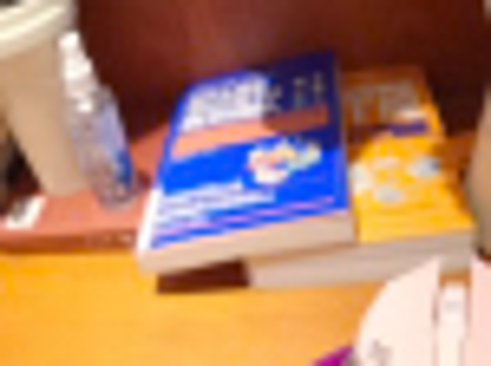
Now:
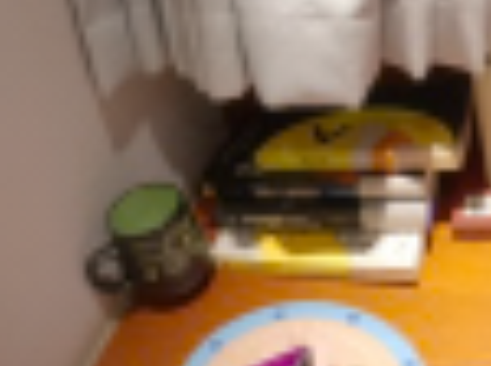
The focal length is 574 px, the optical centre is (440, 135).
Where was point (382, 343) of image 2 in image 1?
out of view
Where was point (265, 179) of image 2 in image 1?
out of view
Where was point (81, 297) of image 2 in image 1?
out of view
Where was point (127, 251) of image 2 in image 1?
out of view
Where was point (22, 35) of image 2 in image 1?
out of view
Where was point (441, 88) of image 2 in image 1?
hidden
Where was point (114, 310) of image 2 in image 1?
out of view
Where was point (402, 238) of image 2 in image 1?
out of view
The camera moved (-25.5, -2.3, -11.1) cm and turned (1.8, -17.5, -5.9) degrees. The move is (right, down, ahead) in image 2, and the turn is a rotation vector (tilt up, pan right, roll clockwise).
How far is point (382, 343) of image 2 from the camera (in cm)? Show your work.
In image 1: out of view, so can't triangulate
Depth ~ 45.3 cm
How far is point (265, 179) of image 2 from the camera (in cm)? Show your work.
In image 1: out of view, so can't triangulate
Depth ~ 55.3 cm
